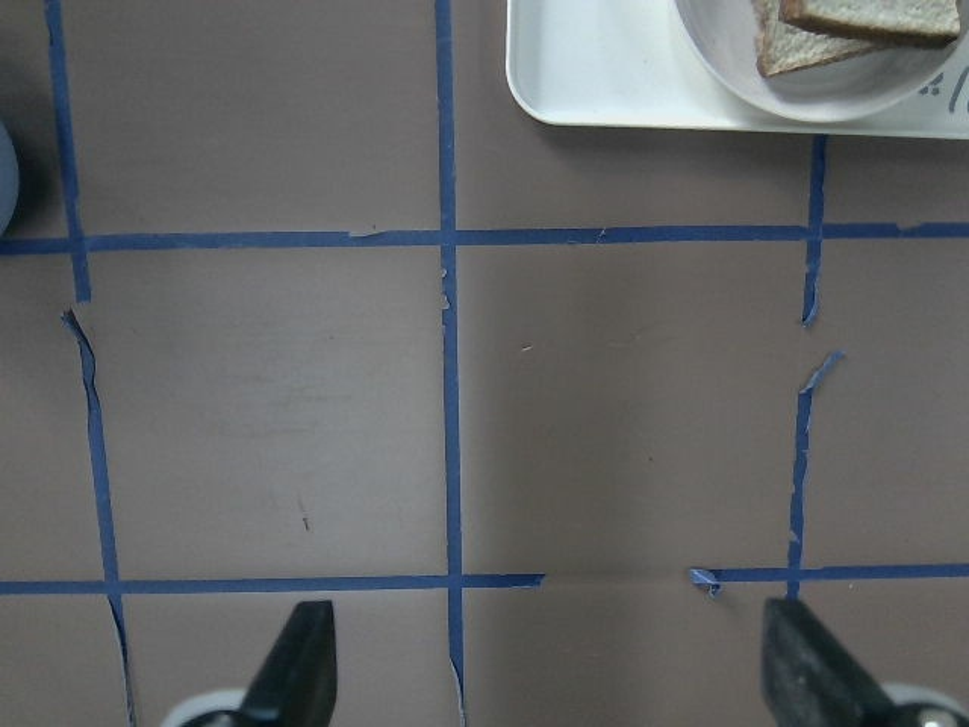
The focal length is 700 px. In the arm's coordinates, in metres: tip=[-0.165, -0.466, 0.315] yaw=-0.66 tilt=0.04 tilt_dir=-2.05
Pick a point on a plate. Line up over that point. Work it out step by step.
Plate: pixel (859, 87)
Where the gripper would land: (504, 385)
Offset right in the image ≈ 0.225 m
Offset up in the image ≈ 0.191 m
Image right, in the arm's axes = (cos(yaw), sin(yaw)) = (cos(-0.66), sin(-0.66)) = (0.790, -0.613)
Image up, in the arm's axes = (-sin(yaw), cos(yaw)) = (0.613, 0.790)
Move = offset right × image right + offset up × image up = 0.225 × (0.790, -0.613) + 0.191 × (0.613, 0.790) = (0.295, 0.013) m
Goal = tip + move = (-0.165, -0.466) + (0.295, 0.013) = (0.130, -0.453) m
Distance to move = √(0.295² + 0.013²) = 0.295 m
Lined up before the move (within 0.02 m)? 0.295 ≥ 0.02, so no
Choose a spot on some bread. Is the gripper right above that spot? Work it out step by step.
Bread: pixel (927, 23)
Where the gripper would land: (504, 385)
Offset right in the image ≈ 0.242 m
Offset up in the image ≈ 0.217 m
Image right, in the arm's axes = (cos(yaw), sin(yaw)) = (cos(-0.66), sin(-0.66)) = (0.790, -0.613)
Image up, in the arm's axes = (-sin(yaw), cos(yaw)) = (0.613, 0.790)
Move = offset right × image right + offset up × image up = 0.242 × (0.790, -0.613) + 0.217 × (0.613, 0.790) = (0.324, 0.023) m
Goal = tip + move = (-0.165, -0.466) + (0.324, 0.023) = (0.159, -0.443) m
Distance to move = √(0.324² + 0.023²) = 0.325 m
Lined up (within 0.02 m)? 0.325 ≥ 0.02, so no
